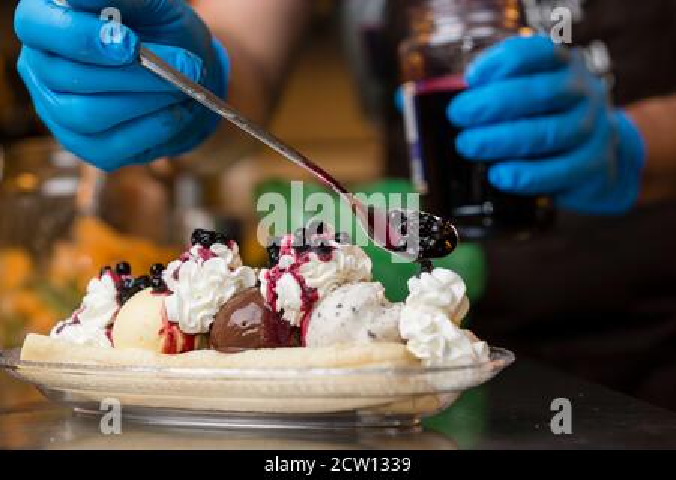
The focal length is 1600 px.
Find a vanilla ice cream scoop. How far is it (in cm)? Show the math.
Pixel: (353, 317)
Endpoints: (308, 326), (400, 309)
Span in pixels = sqrt((400 - 308)^2 + (326 - 309)^2) = 94 px
True span ≈ 4.0 cm
Distance from the camera = focal length * true span / span in pixels = 1600 * 4.0 / 94 = 68.1 cm
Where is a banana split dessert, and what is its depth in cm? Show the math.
Pixel: (265, 312)
Endpoints: (26, 339), (467, 308)
Span in pixels = sqrt((467 - 26)^2 + (339 - 308)^2) = 442 px
True span ≈ 19.3 cm
Distance from the camera = focal length * true span / span in pixels = 1600 * 19.3 / 442 = 69.9 cm
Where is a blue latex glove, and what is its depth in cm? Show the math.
Pixel: (549, 128)
Endpoints: (470, 66), (637, 197)
Span in pixels = sqrt((637 - 470)^2 + (197 - 66)^2) = 212 px
True span ≈ 12.4 cm
Distance from the camera = focal length * true span / span in pixels = 1600 * 12.4 / 212 = 93.6 cm
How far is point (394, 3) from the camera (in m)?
1.22
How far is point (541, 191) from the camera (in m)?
0.94
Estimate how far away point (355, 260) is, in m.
0.71
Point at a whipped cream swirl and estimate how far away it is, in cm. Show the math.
Pixel: (311, 276)
Endpoints: (265, 296), (365, 254)
Span in pixels = sqrt((365 - 265)^2 + (296 - 254)^2) = 108 px
True span ≈ 4.8 cm
Distance from the camera = focal length * true span / span in pixels = 1600 * 4.8 / 108 = 71.1 cm
